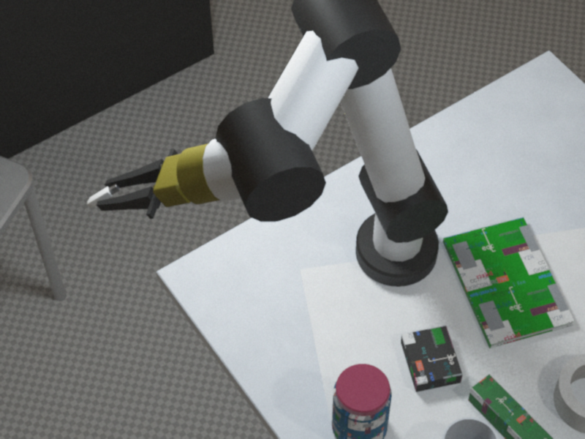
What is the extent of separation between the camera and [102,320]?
283.4 cm

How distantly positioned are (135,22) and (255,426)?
101.0 cm

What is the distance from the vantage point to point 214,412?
8.878 ft

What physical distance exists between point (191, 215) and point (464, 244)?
3.631ft

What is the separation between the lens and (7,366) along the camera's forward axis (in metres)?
2.771

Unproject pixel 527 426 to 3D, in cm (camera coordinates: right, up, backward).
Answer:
(33.7, -29.6, -180.4)

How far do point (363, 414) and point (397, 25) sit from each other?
178.8cm

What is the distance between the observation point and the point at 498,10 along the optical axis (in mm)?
3357

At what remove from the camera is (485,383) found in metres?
1.843

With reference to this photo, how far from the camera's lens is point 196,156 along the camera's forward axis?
1.509 m

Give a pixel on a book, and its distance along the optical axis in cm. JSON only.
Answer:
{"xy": [507, 282], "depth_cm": 197.4}

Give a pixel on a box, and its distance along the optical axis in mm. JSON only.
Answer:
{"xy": [431, 358], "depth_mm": 1883}

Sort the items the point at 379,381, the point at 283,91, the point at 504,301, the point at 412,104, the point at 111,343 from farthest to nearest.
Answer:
1. the point at 412,104
2. the point at 111,343
3. the point at 504,301
4. the point at 379,381
5. the point at 283,91

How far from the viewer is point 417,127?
2165mm

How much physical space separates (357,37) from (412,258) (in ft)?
1.922

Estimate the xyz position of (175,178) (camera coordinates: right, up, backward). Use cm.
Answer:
(-14.2, 5.0, -153.5)

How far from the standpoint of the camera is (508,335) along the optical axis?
1922 mm

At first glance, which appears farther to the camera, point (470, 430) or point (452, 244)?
point (452, 244)

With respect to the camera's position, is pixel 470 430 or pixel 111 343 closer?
pixel 470 430
